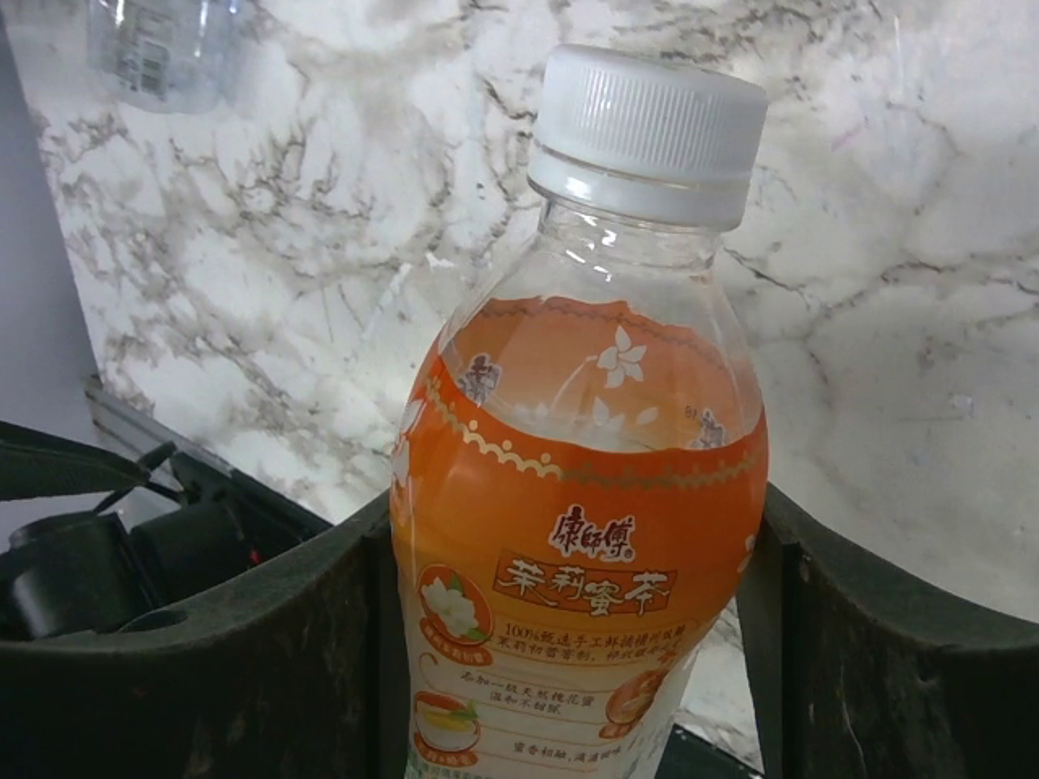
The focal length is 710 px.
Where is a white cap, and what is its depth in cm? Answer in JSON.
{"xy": [651, 125], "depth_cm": 9.0}
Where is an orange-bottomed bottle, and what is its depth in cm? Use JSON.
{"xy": [583, 445], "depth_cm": 9.0}
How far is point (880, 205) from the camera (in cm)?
18.4
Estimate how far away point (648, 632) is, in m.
0.098
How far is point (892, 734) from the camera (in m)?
0.062
